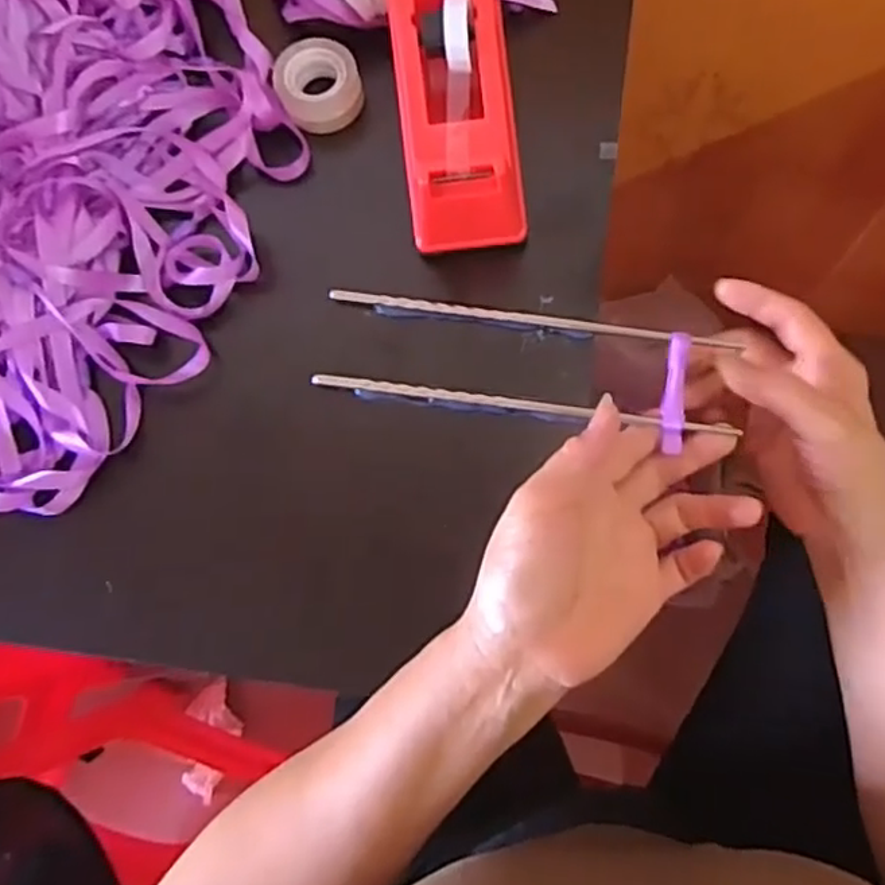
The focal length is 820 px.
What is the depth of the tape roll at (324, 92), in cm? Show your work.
Edges: (319, 36), (319, 136)
Physical span ≈ 5.8 cm
Apparent span = 136 - 36 = 100 px
Distance = focal length × physical span / apparent span = 820 × 5.8 / 100 = 47.6 cm
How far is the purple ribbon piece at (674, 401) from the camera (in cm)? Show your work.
Edges: (678, 332), (669, 455)
Physical span ≈ 6.4 cm
Apparent span = √((678 - 669)² + (455 - 332)²) = 123 px
Distance = focal length × physical span / apparent span = 820 × 6.4 / 123 = 42.7 cm
